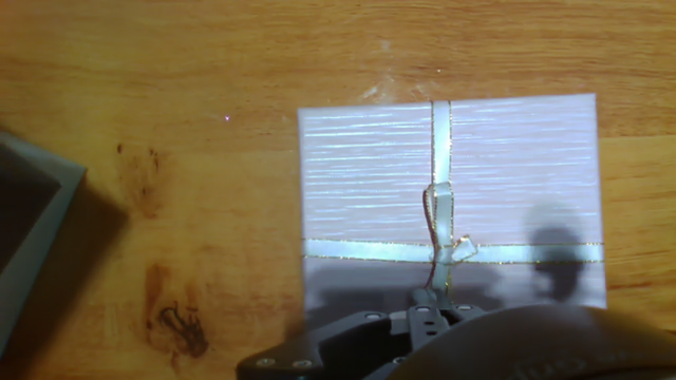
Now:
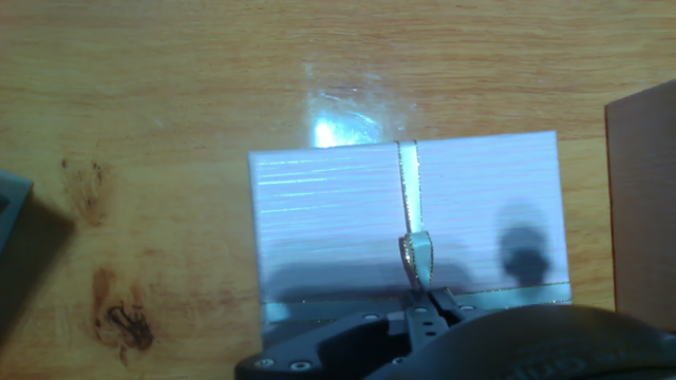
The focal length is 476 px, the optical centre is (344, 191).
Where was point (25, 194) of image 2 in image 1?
[78, 180]
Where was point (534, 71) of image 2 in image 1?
[652, 50]
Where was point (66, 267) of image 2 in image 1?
[117, 261]
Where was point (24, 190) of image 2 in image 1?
[77, 175]
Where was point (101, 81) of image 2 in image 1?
[161, 60]
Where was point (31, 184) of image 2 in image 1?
[84, 169]
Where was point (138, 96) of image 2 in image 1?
[199, 77]
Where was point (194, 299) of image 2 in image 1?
[254, 302]
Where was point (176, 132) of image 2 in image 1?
[239, 117]
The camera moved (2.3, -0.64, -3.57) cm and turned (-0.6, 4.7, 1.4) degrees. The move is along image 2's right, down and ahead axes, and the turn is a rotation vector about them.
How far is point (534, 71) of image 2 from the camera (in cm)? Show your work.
In image 1: (652, 50)
Lens distortion: small
Without the rotation = (652, 50) rotated by (0.6, -4.7, -1.4) degrees = (597, 45)
Parallax in x = 597 − 534 = 63 px
Pixels from centre = 597 − 344 = 253 px
Depth = (focal length × move right − pixels from centre × move ahead) / parallax = (476 × 2.3 − 253 × (-3.57)) / 63 = (1094.8 − (-903.21)) / 63 = 1998.01 / 63 = 31.7 cm
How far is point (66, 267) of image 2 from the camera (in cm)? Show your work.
In image 1: (117, 261)
Lens distortion: small
Without the rotation = (117, 261) rotated by (0.6, -4.7, -1.4) degrees = (69, 265)
Parallax in x = 69 − 66 = 3 px, too small to triangulate
Estimated depth ≈ 30.1 cm
